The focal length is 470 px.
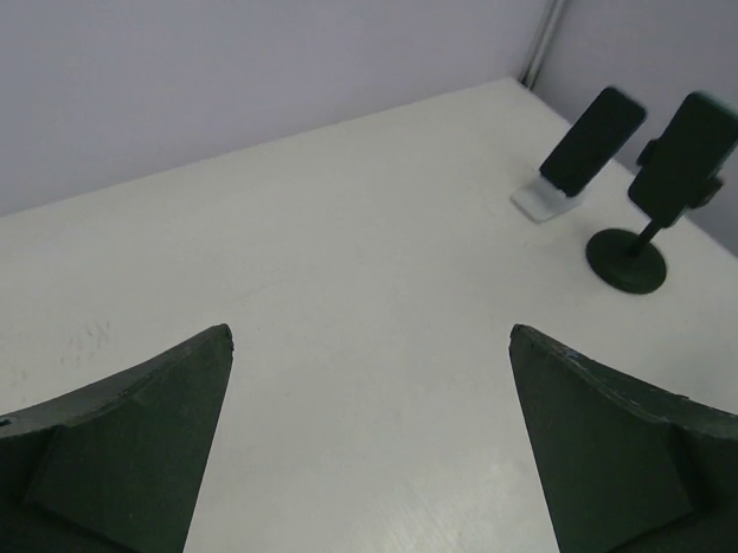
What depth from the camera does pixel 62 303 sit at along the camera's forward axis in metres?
0.536

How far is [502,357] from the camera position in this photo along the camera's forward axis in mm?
545

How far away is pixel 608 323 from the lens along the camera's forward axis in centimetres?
58.8

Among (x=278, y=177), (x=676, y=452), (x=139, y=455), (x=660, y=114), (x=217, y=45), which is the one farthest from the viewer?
(x=660, y=114)

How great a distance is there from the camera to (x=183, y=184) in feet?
2.187

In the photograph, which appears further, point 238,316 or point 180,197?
point 180,197

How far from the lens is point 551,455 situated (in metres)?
0.114

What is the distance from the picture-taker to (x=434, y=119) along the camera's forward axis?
0.813 metres

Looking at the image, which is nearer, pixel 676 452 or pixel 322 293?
pixel 676 452

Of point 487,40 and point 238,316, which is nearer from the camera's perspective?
point 238,316

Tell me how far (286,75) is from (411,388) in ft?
1.562

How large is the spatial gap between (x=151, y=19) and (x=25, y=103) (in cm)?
17.1

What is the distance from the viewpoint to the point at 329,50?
680 mm

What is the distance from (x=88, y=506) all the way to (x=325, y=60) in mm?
709

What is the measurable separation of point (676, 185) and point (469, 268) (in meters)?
0.255

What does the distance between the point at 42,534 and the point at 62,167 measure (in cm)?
66.2

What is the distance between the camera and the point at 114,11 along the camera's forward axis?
51.0 cm

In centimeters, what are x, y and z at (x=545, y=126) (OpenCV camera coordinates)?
(31.8, -27.1, 83.2)

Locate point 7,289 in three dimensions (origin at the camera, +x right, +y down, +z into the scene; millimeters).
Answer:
(-420, 15, 541)

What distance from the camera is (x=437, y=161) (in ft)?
2.446

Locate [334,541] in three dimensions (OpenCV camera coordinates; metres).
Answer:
(-0.031, 0.241, 0.417)

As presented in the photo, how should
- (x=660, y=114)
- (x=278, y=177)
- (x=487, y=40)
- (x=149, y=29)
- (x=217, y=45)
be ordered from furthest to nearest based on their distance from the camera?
(x=487, y=40)
(x=660, y=114)
(x=278, y=177)
(x=217, y=45)
(x=149, y=29)

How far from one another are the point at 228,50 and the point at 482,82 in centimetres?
50.7
